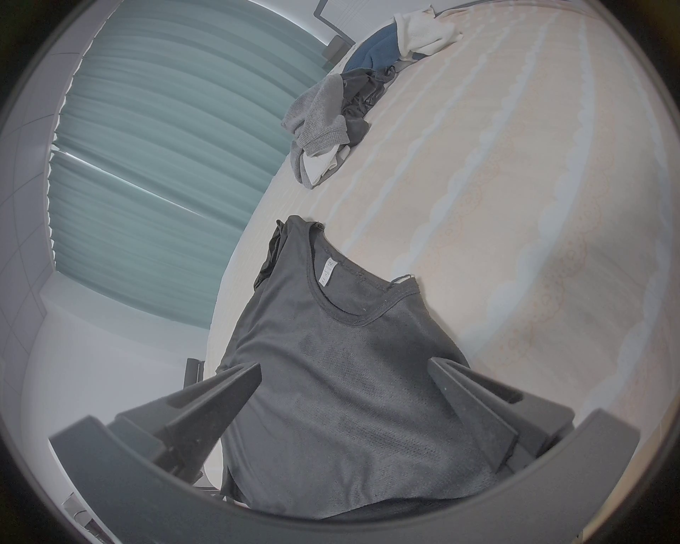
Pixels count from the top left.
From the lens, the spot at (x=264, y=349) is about 26.5 centimetres away.
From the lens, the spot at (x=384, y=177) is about 19.5 centimetres away.
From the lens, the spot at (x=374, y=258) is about 16.9 centimetres away.
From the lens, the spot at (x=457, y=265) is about 10.8 centimetres away.
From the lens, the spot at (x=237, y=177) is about 126.2 centimetres away.
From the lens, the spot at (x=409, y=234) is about 14.6 centimetres away.
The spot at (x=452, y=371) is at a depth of 7.0 centimetres.
